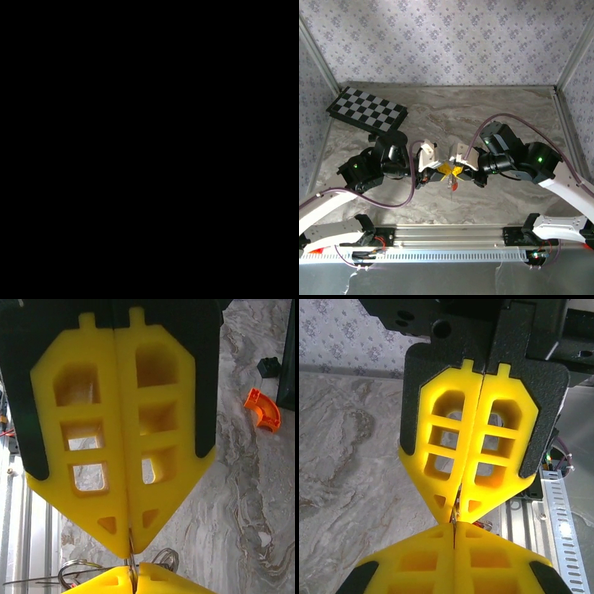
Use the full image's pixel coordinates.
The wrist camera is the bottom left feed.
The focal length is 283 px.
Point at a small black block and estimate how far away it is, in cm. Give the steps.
Pixel: (267, 367)
Edge pixels: (258, 368), (280, 367)
Size in the image = √((280 − 258)² + (368 − 367)²) = 22 px
Real size ≈ 4.1 cm
Depth = focal length × real size / size in the image = 283 × 4.1 / 22 = 52.7 cm
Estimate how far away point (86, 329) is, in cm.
6.3
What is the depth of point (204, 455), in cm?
7.8
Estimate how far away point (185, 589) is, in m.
0.07
